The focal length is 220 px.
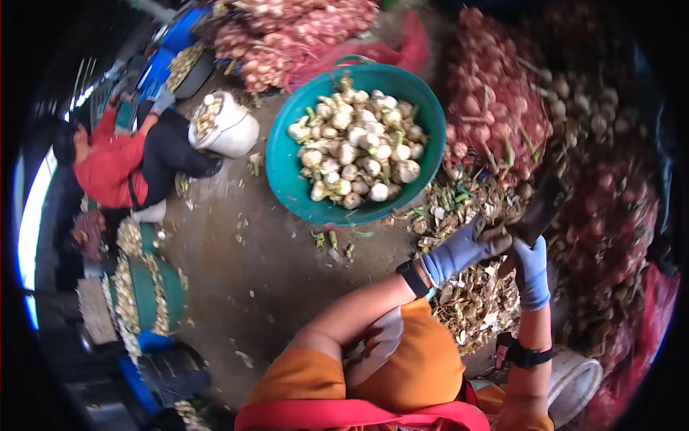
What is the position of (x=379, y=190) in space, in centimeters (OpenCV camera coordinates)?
(7.6, -7.3, 58.8)

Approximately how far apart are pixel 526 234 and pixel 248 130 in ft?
3.38

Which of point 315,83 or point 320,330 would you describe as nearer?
point 320,330

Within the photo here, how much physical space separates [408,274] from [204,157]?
103.8 centimetres

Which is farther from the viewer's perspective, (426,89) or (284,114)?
(284,114)

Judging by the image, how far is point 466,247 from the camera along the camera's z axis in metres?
0.28

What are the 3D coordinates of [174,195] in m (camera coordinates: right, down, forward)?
(-1.154, -0.147, 1.095)

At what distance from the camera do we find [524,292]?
10.02 inches

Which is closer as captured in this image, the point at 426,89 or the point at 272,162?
the point at 426,89

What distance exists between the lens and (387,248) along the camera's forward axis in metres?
0.68

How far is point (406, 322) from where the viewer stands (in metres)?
0.26

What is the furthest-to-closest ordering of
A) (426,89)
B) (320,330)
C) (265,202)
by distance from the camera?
1. (265,202)
2. (426,89)
3. (320,330)

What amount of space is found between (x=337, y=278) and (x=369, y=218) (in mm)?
304

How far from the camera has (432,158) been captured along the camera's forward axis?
526mm

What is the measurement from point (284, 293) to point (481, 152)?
2.667 feet

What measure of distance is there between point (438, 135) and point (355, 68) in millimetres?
360

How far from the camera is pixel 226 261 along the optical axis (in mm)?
887

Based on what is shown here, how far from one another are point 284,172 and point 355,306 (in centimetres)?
51.2

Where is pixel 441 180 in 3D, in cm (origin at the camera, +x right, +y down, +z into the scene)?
(27.8, -11.5, 63.3)

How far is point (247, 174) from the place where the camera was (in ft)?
2.94

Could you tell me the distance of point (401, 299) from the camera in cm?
31.8

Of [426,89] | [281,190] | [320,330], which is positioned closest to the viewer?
[320,330]

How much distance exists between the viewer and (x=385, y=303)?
0.32 meters
